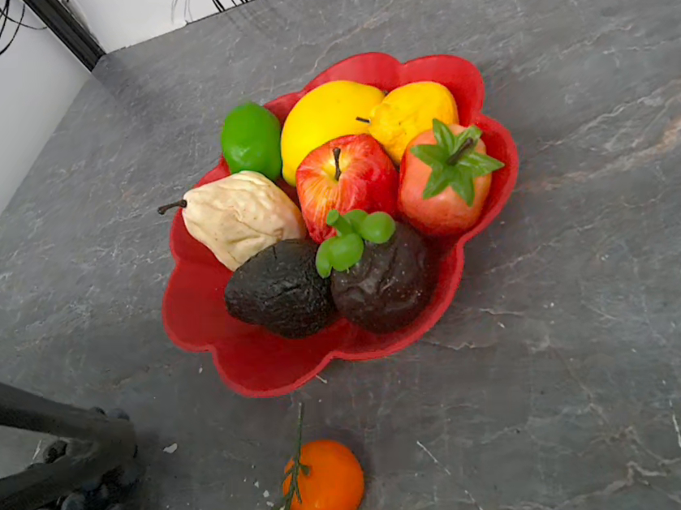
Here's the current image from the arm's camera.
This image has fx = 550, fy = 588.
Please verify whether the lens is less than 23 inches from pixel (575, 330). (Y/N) Y
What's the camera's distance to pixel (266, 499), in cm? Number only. 31.7
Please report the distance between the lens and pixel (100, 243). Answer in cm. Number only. 55.7
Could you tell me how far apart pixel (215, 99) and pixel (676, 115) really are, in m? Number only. 0.444
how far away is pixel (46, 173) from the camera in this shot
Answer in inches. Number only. 28.1
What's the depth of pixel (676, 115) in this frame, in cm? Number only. 32.8
